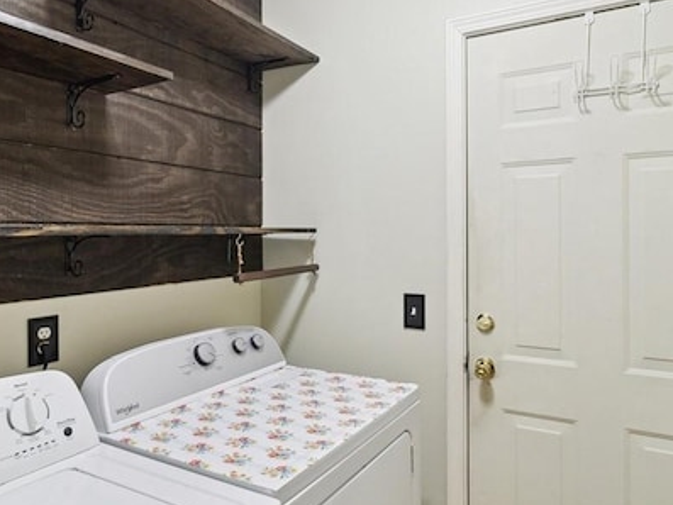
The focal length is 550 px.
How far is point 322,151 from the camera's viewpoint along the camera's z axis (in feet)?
6.89

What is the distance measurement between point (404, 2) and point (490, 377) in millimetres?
1322

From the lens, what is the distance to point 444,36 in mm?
1872

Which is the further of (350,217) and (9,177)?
(350,217)

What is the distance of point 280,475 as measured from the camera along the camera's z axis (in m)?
1.09

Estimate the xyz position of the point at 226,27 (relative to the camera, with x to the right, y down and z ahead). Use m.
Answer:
(-0.36, -0.73, 1.78)

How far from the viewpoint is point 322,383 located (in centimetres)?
174

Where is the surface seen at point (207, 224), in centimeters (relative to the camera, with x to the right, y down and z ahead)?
(-46, -10, 194)

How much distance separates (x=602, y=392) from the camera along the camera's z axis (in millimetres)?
1689

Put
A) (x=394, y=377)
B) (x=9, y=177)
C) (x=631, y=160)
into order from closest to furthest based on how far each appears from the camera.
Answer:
(x=9, y=177) → (x=631, y=160) → (x=394, y=377)

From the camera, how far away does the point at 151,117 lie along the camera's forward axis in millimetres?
1731

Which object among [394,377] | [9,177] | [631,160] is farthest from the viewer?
[394,377]

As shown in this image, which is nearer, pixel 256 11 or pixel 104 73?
pixel 104 73

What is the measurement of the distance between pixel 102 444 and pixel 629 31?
1820mm

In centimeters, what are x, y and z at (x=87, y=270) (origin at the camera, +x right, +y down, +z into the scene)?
(-71, 5, 154)

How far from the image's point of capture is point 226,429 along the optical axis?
1335 millimetres

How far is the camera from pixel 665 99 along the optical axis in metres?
1.60

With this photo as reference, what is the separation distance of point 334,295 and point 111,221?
865 millimetres

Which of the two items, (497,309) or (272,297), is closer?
(497,309)

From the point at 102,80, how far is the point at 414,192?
41.2 inches

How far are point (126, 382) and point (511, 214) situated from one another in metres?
1.27

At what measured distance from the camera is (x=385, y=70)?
198 cm

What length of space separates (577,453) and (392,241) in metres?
0.90
